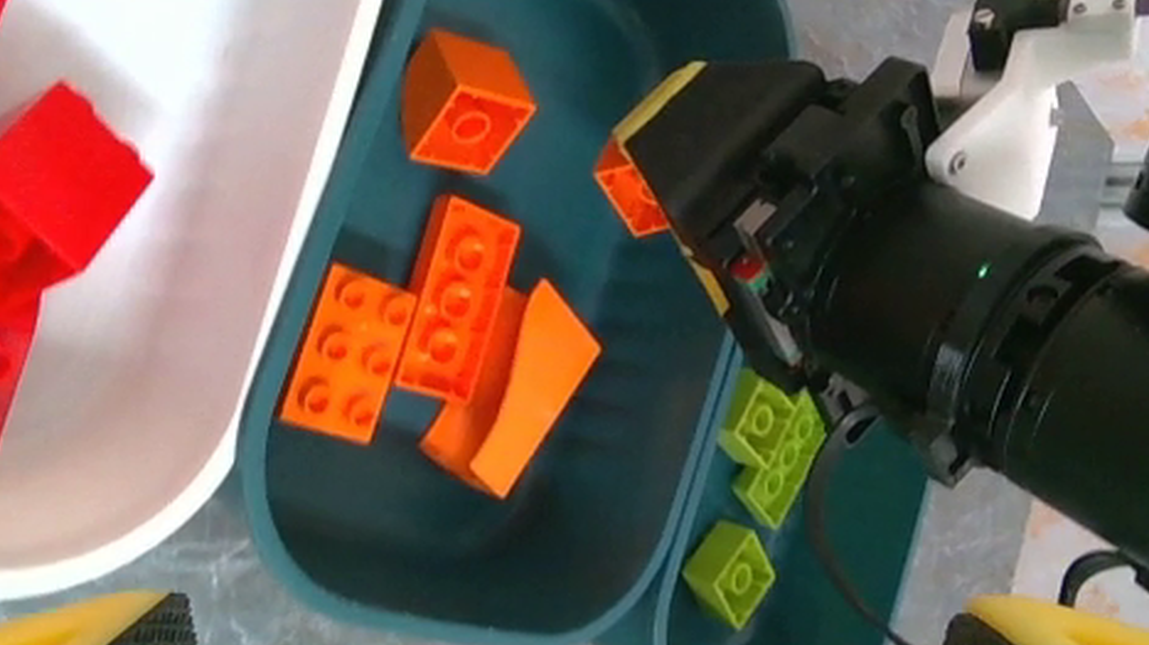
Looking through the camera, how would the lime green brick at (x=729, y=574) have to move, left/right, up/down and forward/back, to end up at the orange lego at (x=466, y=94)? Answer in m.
Left 0.104 metres, up 0.188 metres and back 0.112 metres.
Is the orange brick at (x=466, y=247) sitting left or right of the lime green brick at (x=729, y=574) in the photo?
Left.
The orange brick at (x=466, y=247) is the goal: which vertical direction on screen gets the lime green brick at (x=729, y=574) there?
Up.
